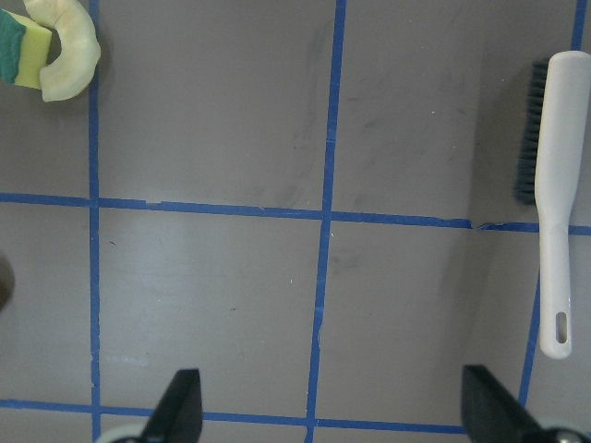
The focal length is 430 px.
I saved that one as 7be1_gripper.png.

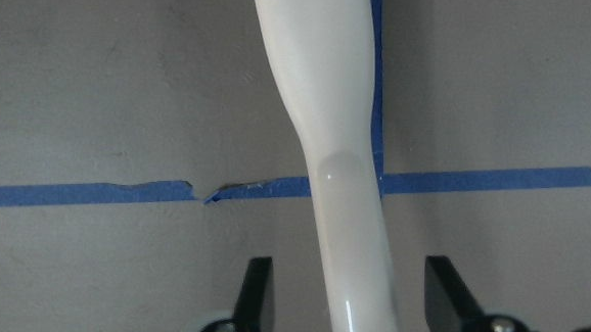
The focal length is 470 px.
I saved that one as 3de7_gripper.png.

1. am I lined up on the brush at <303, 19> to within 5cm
no
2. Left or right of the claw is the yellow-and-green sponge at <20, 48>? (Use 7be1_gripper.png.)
left
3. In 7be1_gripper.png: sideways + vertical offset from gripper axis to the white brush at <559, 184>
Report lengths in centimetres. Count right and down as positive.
[22.4, -6.8]
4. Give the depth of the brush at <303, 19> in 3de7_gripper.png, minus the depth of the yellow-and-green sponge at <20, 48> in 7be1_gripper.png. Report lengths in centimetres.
-23.6
